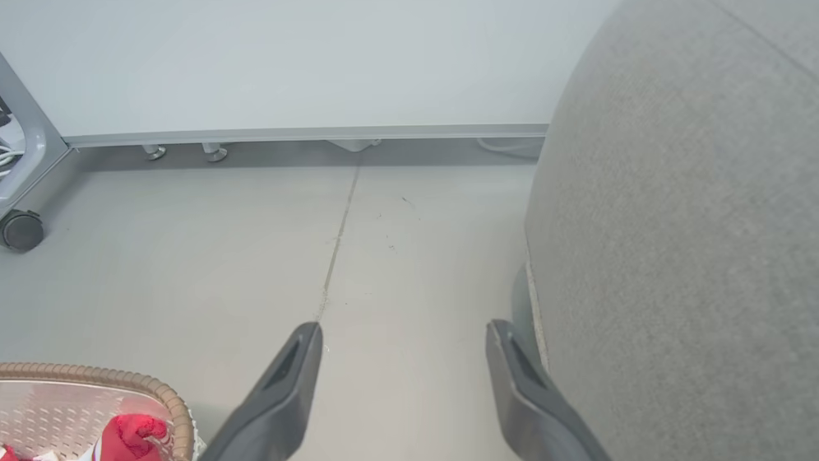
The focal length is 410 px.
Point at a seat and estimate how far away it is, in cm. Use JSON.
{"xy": [736, 257], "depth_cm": 12.3}
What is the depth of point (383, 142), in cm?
70.5
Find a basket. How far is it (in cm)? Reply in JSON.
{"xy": [36, 373], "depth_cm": 27.1}
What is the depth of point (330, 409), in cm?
39.6
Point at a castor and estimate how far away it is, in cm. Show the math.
Pixel: (16, 230)
Endpoints: (4, 245), (38, 215)
Span in the image = √((38 − 4)² + (245 − 215)²) = 45 px
Physical span ≈ 6.0 cm
Depth = focal length × physical span ÷ span in the image = 410 × 6.0 ÷ 45 = 54.7 cm
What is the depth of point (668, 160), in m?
0.163
